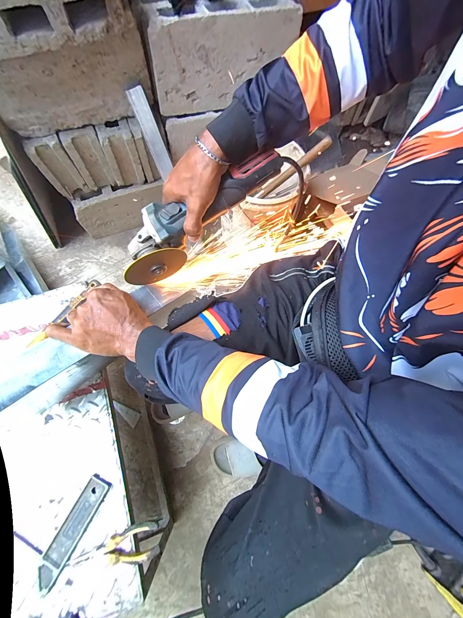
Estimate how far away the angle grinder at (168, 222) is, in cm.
38.3
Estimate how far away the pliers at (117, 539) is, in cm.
46.5
